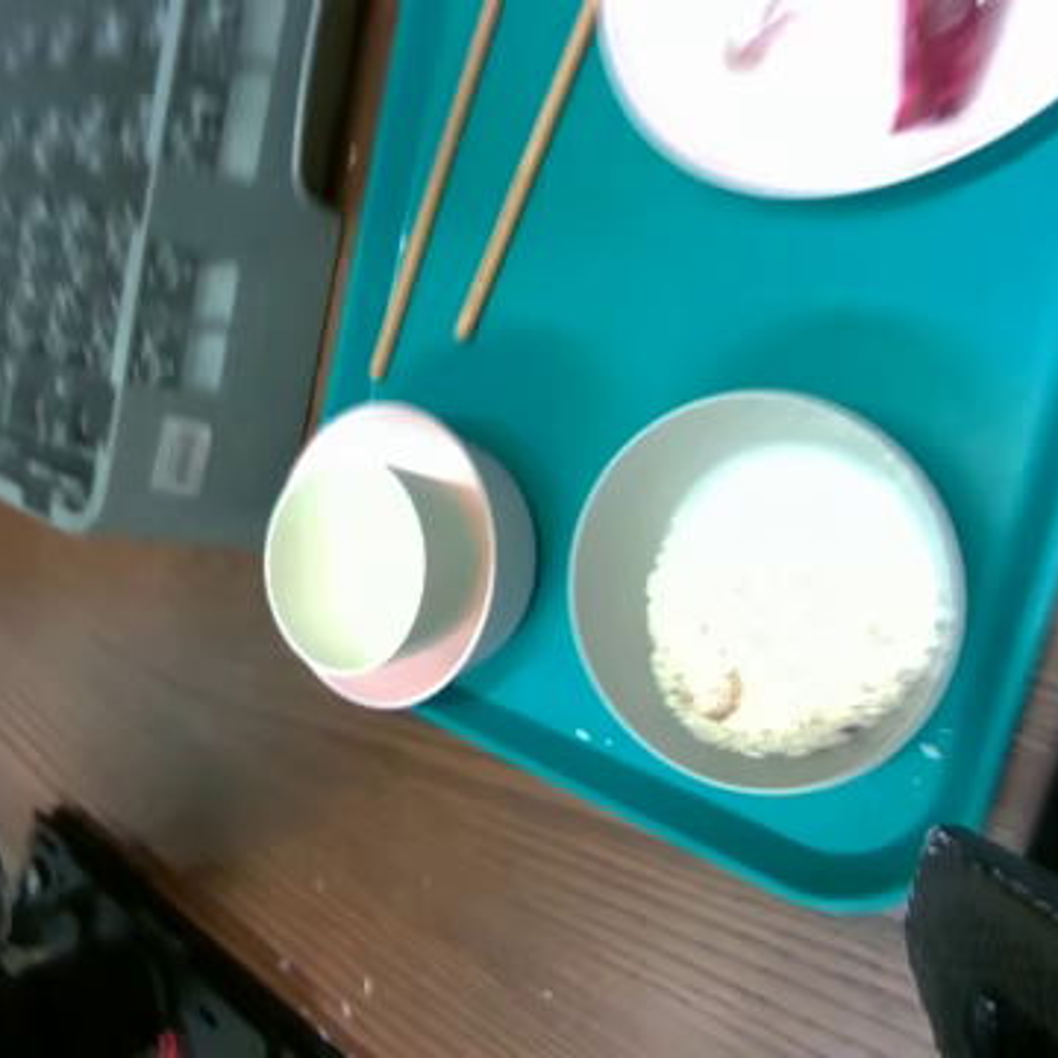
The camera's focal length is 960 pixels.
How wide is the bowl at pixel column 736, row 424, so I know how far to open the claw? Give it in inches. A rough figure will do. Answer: I'd estimate 5 in.
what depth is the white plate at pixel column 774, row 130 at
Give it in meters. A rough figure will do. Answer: Close to 0.32 m.
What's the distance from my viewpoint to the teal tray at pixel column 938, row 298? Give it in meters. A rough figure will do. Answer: 0.30 m or so.
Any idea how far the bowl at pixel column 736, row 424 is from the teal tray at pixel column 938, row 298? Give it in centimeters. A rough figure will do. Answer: My estimate is 7 cm.
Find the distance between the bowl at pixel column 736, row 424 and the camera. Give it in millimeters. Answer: The camera is 304 mm from the bowl at pixel column 736, row 424.
